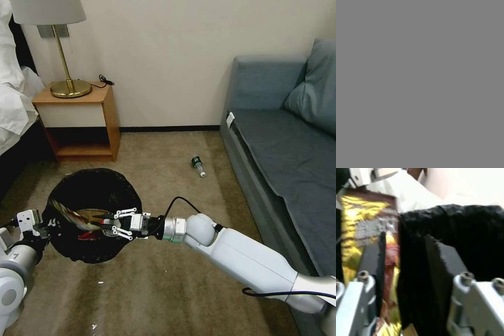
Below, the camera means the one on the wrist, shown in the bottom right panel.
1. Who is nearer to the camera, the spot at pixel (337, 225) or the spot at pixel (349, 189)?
spot at pixel (349, 189)
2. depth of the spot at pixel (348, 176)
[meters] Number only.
0.197
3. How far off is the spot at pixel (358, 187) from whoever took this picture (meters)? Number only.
0.209
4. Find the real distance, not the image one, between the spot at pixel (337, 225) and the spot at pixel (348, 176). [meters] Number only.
0.452
